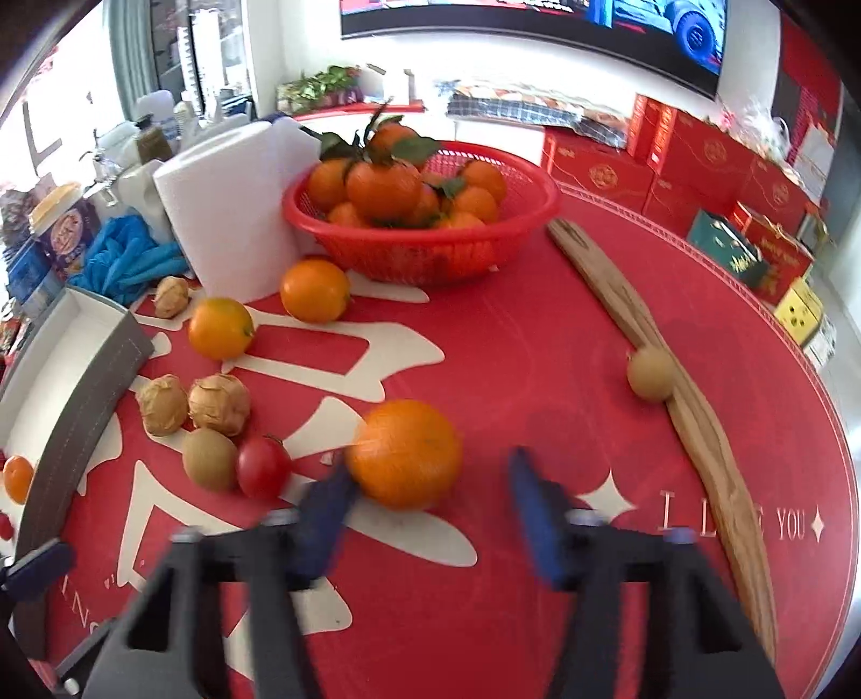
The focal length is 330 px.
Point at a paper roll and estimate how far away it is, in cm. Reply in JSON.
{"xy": [232, 215], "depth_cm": 13.8}
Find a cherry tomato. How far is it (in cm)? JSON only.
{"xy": [262, 466], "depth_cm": 10.4}
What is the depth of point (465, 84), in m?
0.992
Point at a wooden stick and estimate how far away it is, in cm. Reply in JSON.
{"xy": [700, 409], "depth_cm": 12.6}
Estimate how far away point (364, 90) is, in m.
1.249
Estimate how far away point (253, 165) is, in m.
0.128
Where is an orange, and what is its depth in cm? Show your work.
Location: (405, 455)
Edge pixels: (358, 429), (455, 482)
Size in the image = sqrt((455 - 358)^2 + (482 - 429)^2) = 111 px
True size ≈ 3.5 cm
Depth = focal length * true size / size in the image = 330 * 3.5 / 111 = 10.4 cm
